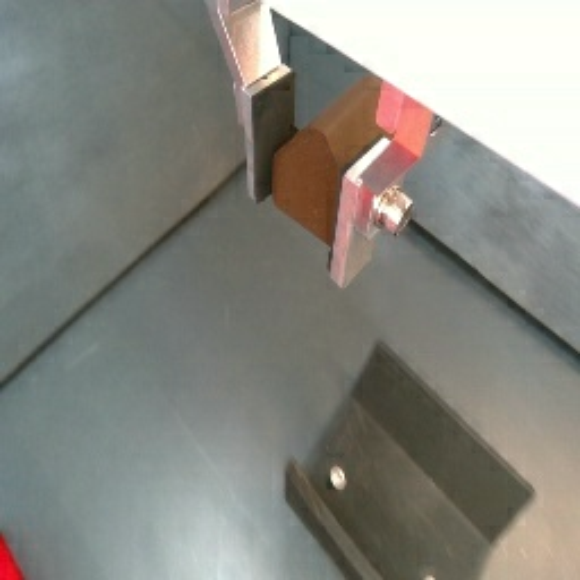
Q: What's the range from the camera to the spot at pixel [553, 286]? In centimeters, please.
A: 29.5 cm.
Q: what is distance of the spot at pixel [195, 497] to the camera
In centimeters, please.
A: The spot at pixel [195, 497] sits about 25.3 cm away.
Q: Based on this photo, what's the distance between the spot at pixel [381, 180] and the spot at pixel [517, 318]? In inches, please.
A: 10.9 in or so.
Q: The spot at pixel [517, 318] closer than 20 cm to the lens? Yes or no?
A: no
